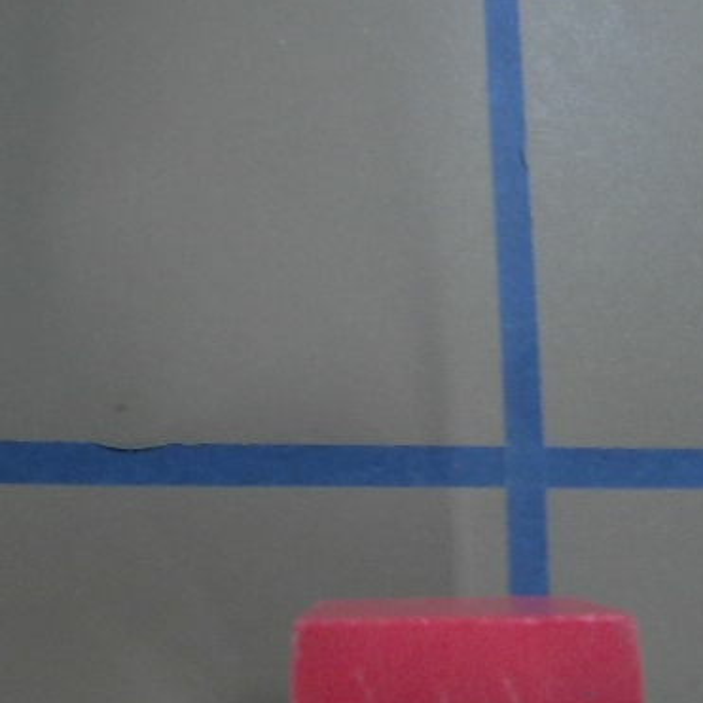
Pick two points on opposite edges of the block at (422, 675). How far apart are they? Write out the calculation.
Physical size: about 5.3 cm
Edge pixels: (294, 675), (641, 675)
Apparent size = 641 - 294 = 347 px
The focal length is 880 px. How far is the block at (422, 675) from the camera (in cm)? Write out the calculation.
Depth = focal length * physical size / apparent size = 880 * 5.3 / 347 = 13.4 cm
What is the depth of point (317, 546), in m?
0.204
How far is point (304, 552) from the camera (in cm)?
20.4
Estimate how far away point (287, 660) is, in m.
0.198
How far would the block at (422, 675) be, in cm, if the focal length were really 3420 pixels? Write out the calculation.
Depth = focal length * physical size / apparent size = 3420 * 5.3 / 347 = 52.2 cm
